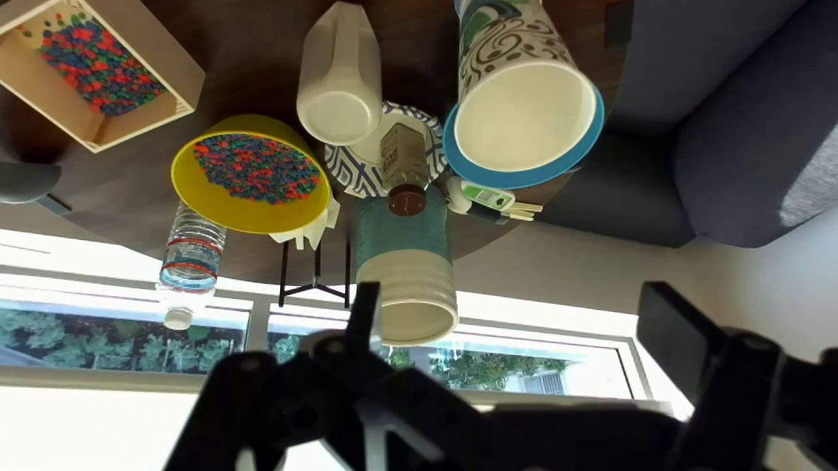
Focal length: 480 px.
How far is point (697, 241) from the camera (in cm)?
171.6
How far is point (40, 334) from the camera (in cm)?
106.3
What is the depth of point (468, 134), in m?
0.319
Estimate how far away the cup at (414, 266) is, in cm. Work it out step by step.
Real span ≈ 11.8 cm
Edges: (357, 273), (451, 262)
Apparent span = sqrt((451 - 357)^2 + (273 - 262)^2) = 95 px
Depth = focal length * real span / apparent span = 480 * 11.8 / 95 = 59.6 cm
